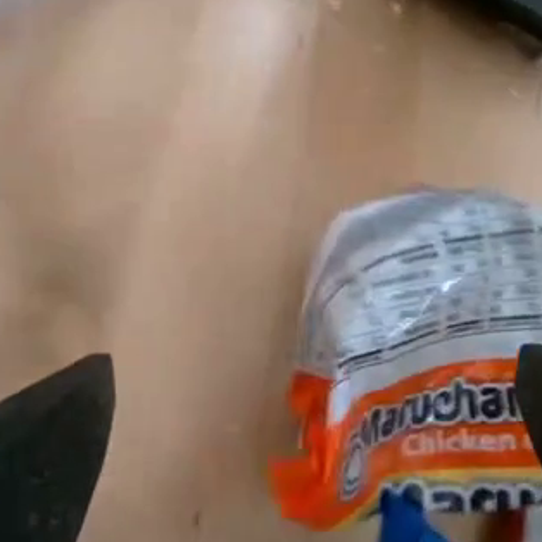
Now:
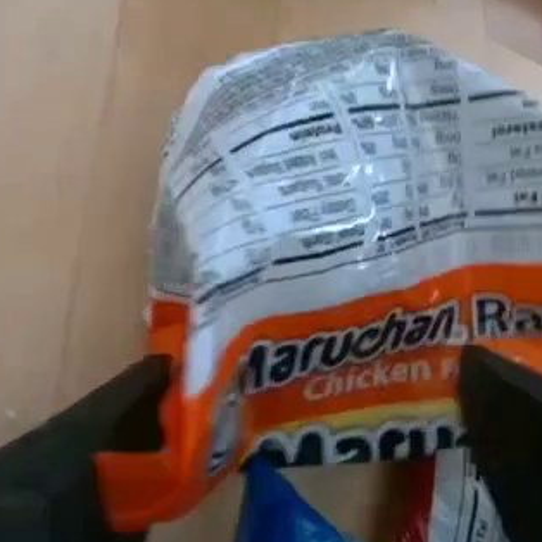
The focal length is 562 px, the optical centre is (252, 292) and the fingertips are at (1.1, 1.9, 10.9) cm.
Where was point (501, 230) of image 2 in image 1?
out of view
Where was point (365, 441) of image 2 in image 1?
[457, 494]
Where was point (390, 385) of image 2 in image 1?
[479, 451]
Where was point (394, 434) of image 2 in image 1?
[484, 492]
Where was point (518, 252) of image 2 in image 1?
out of view
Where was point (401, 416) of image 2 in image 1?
[489, 478]
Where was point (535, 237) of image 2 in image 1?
out of view
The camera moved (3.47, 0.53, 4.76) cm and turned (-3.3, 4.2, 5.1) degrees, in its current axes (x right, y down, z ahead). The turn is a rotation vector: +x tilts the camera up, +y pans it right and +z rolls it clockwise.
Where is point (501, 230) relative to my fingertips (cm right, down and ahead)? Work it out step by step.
In image 1: out of view, so can't triangulate
Depth ≈ 12.1 cm
Right of the camera = (x - centre x) × depth / focal length = (501 - 252) × 12.1 / 562 = 5.4 cm
Down from the camera = (y - centre y) × depth / focal length = (230 - 292) × 12.1 / 562 = -1.3 cm
Offset = (right, down, depth) - fingertips = (5.4, -1.3, 12.1) - (1.1, 1.9, 10.9) = (4.3, -3.2, 1.2) cm
Would closing now pinch that exact spot? no
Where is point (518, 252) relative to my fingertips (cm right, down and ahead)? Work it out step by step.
In image 1: out of view, so can't triangulate
Depth ≈ 12.0 cm
Right of the camera = (x - centre x) × depth / focal length = (518 - 252) × 12.0 / 562 = 5.7 cm
Down from the camera = (y - centre y) × depth / focal length = (252 - 292) × 12.0 / 562 = -0.9 cm
Offset = (right, down, depth) - fingertips = (5.7, -0.9, 12.0) - (1.1, 1.9, 10.9) = (4.6, -2.8, 1.1) cm
Would closing now pinch that exact spot? no
